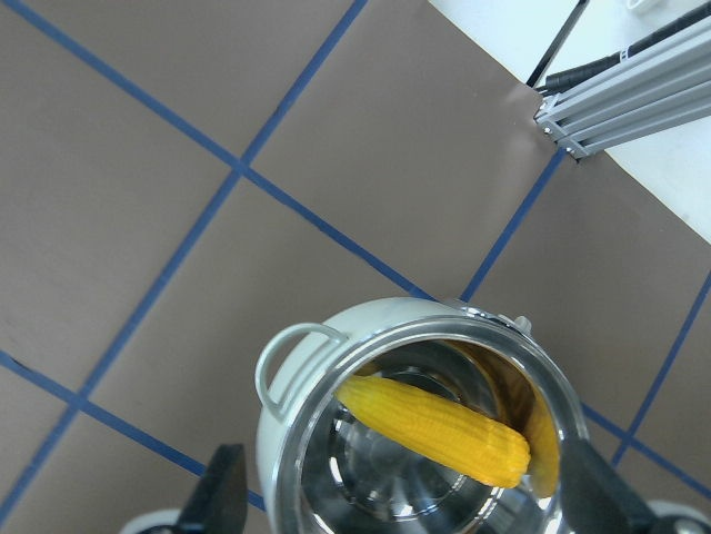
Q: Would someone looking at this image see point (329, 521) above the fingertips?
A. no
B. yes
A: A
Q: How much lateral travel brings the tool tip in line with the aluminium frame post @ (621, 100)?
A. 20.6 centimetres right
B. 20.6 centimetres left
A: A
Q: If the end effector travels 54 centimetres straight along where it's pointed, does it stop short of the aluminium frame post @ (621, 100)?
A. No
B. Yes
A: A
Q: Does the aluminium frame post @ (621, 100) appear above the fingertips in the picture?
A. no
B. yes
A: B
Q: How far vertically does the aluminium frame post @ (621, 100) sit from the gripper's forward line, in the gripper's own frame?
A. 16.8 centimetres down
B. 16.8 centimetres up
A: B
